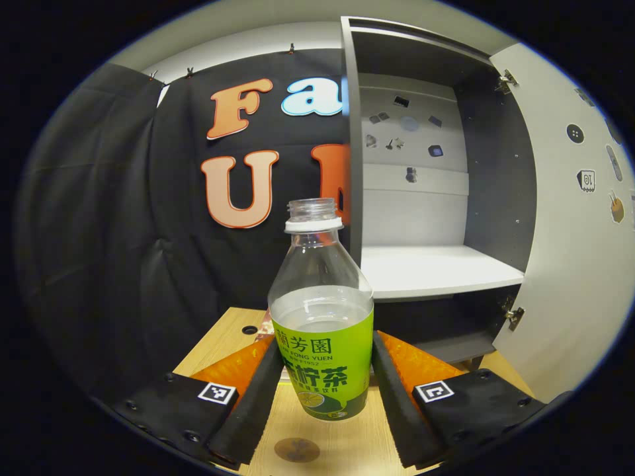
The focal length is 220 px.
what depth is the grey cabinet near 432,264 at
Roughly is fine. Roughly 37 cm.
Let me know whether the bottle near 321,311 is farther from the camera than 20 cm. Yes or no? no
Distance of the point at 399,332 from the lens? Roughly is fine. The depth is 41 cm.
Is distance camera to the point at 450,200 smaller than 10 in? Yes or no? no
